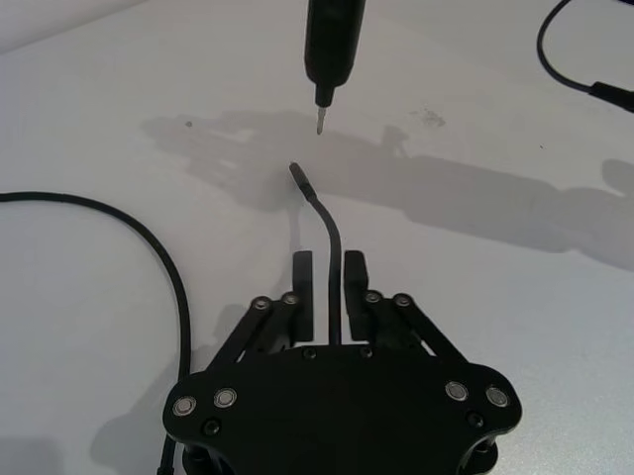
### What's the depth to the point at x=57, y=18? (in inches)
14.1

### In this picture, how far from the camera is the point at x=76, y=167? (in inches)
10.6

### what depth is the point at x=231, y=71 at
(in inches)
13.6

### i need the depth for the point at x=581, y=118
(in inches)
14.2

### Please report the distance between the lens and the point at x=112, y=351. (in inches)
8.1

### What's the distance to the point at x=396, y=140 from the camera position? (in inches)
12.4

